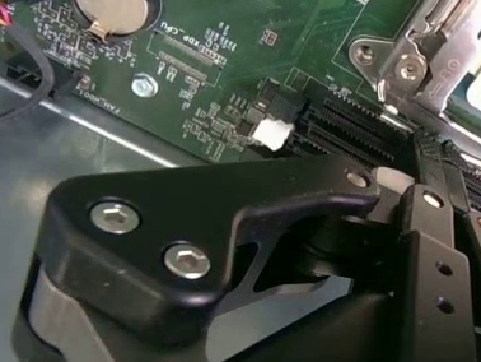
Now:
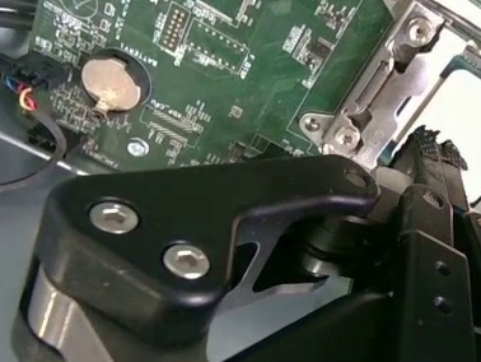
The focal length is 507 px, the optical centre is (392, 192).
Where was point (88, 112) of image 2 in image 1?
[82, 39]
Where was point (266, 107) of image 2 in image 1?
[307, 31]
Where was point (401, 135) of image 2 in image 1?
out of view
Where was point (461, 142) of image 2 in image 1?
out of view
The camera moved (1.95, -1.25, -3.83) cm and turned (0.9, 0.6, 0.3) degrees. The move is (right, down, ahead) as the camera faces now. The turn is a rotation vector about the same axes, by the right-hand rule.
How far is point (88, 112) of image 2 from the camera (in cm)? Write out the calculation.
In image 1: (82, 39)
Lens distortion: small
Without the rotation = (82, 39) rotated by (-0.9, -0.6, -0.3) degrees = (75, 48)
Parallax in y = 48 - 112 = -64 px
Pixels from centre = 48 - 192 = -144 px
Depth = (focal length · move down - pixels from centre · move ahead) / parallax = (507 · (-1.25) - (-144) · (-3.83)) / (-64) = (-633.75 - 551.52) / (-64) = -1185.27 / (-64) = 18.5 cm
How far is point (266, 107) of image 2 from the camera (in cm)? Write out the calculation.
In image 1: (307, 31)
Lens distortion: small
Without the rotation = (307, 31) rotated by (-0.9, -0.6, -0.3) degrees = (301, 40)
Parallax in y = 40 - 107 = -67 px
Pixels from centre = 40 - 192 = -152 px
Depth = (focal length · move down - pixels from centre · move ahead) / parallax = (507 · (-1.25) - (-152) · (-3.83)) / (-67) = (-633.75 - 582.16) / (-67) = -1215.91 / (-67) = 18.1 cm
